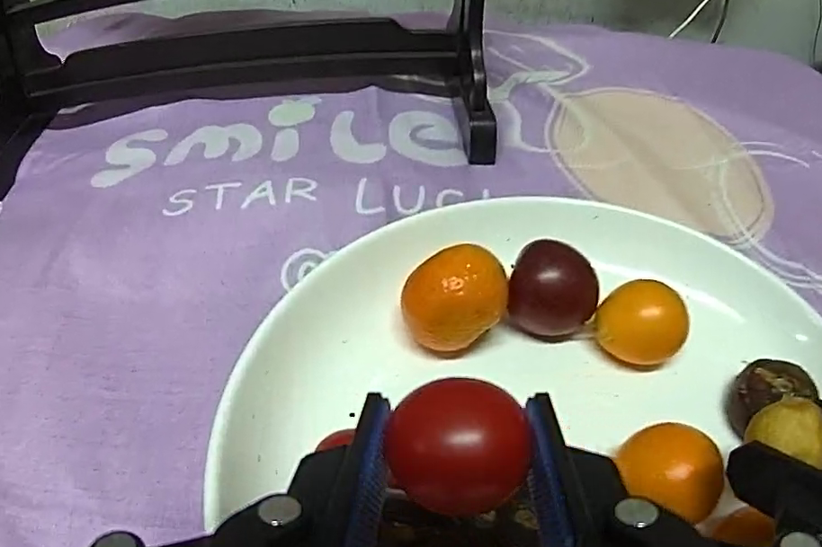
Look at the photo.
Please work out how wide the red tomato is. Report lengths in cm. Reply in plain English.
Approximately 2.9cm.

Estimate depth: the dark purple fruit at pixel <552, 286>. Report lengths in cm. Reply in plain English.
It's roughly 21.2cm from the lens.

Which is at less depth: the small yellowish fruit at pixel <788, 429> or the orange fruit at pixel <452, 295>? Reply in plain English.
Should be the small yellowish fruit.

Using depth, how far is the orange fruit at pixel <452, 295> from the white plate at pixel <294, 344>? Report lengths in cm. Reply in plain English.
The distance is about 6.0cm.

